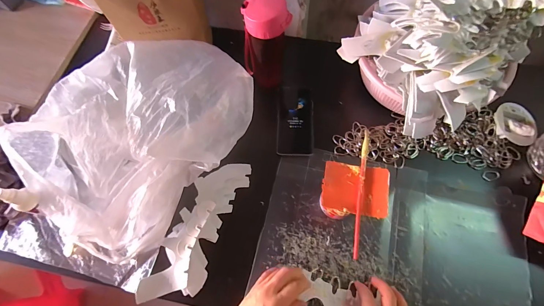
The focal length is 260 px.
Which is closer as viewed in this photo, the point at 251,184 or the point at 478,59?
the point at 478,59

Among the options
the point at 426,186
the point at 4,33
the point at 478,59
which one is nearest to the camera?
the point at 478,59

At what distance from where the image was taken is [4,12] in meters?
0.728

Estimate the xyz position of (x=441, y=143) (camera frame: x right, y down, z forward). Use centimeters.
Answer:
(33.2, -1.8, 51.8)

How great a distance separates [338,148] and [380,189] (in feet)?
0.441

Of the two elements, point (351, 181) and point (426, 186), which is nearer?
point (351, 181)

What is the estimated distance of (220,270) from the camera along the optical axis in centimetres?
45.5

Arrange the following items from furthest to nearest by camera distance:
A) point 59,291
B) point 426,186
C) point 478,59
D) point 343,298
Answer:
point 59,291 → point 426,186 → point 343,298 → point 478,59

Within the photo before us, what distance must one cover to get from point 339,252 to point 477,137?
13.95 inches

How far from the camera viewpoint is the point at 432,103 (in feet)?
1.335

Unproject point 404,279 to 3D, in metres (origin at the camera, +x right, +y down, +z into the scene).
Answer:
(0.216, 0.207, 0.432)

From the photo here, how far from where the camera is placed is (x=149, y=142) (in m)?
0.430

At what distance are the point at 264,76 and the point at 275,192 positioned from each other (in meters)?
0.262

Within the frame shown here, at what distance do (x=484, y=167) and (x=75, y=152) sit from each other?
73.9 centimetres

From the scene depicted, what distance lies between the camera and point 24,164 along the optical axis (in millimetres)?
406

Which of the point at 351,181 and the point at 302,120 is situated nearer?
the point at 351,181

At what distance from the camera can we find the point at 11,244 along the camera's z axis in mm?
477

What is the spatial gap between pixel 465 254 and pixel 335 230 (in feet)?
0.719

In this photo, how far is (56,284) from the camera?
102.1cm

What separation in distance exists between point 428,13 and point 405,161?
10.08 inches

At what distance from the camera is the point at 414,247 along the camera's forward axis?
1.503ft

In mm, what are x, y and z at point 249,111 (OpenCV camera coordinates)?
(-42, -77, 492)

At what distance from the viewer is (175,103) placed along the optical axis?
0.429 metres
